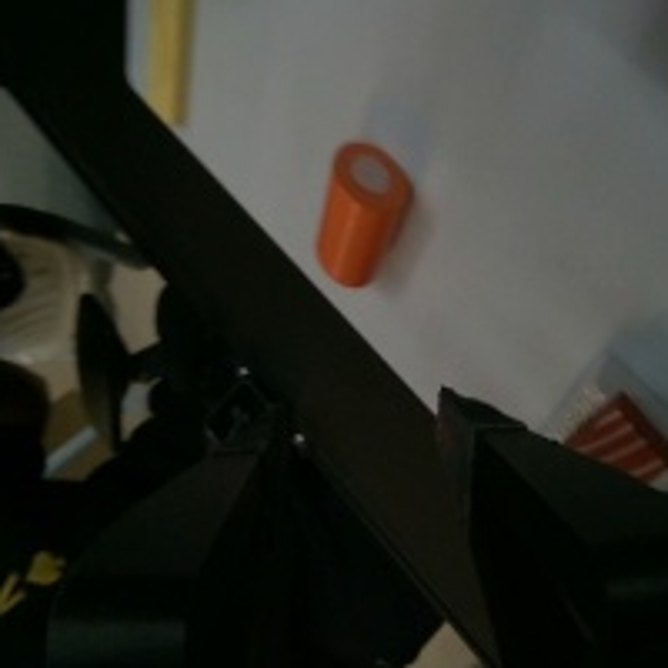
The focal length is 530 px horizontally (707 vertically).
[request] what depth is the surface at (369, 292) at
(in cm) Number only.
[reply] 28.6
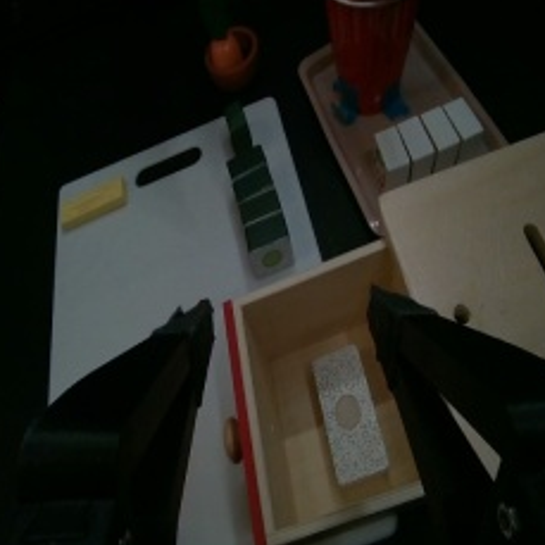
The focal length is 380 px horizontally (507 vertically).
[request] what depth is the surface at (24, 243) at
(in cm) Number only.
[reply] 42.0
